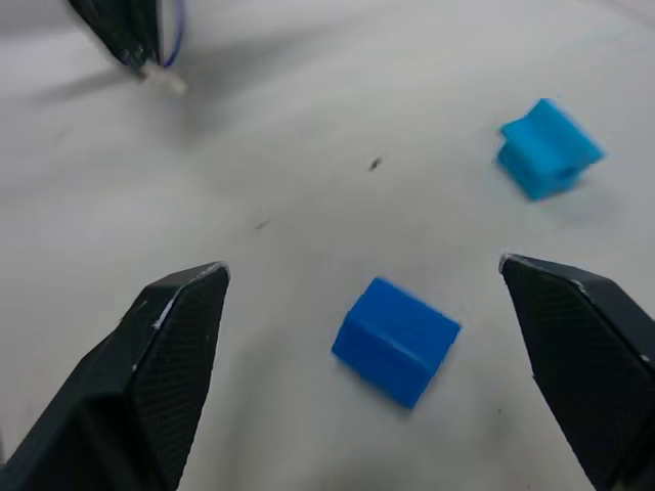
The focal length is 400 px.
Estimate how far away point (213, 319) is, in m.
0.091
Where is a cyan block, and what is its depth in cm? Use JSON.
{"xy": [547, 152], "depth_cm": 16.7}
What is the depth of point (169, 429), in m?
0.066
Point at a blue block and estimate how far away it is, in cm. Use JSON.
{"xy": [394, 338], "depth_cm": 11.3}
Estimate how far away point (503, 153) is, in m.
0.186
